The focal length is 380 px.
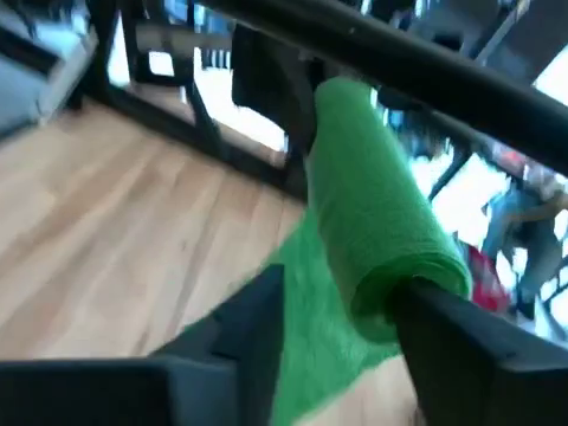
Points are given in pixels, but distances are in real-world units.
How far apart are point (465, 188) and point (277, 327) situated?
10.576 feet

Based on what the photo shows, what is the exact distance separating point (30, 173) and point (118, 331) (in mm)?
231

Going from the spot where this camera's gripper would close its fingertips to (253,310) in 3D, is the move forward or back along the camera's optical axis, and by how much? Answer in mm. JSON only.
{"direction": "back", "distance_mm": 33}

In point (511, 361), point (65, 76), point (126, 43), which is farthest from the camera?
point (65, 76)

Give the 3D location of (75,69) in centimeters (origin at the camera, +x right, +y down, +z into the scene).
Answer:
(-29.9, -20.7, 56.4)

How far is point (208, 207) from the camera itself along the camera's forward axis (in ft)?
1.850

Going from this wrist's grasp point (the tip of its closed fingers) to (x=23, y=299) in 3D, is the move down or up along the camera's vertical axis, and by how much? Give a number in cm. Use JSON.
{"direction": "down", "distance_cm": 5.7}

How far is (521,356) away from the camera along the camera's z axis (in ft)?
0.185

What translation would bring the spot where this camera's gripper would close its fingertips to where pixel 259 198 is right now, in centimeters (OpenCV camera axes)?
(-5.6, -4.4, 53.7)

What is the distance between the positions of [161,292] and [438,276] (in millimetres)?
371

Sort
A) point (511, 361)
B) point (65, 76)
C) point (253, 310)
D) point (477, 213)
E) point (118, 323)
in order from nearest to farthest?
point (511, 361) < point (253, 310) < point (118, 323) < point (65, 76) < point (477, 213)

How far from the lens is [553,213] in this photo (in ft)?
7.262

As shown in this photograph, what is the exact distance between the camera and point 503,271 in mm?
2668

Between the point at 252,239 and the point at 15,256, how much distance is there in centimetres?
27.6

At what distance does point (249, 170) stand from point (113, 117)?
0.231m

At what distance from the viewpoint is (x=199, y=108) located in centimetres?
62.2

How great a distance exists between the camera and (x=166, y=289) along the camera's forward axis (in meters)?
0.420

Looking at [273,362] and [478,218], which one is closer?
[273,362]

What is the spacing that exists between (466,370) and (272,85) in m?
0.150

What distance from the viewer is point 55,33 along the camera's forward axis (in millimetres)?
677

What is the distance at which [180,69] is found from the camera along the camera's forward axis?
0.214m

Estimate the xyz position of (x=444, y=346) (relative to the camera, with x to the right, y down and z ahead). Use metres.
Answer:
(0.031, 0.026, 0.071)

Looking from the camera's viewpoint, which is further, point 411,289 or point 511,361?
point 411,289

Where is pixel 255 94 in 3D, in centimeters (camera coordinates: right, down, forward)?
(-1.5, -6.1, 19.9)

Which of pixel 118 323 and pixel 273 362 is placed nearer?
pixel 273 362

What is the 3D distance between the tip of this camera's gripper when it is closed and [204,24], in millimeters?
157

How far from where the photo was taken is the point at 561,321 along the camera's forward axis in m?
2.786
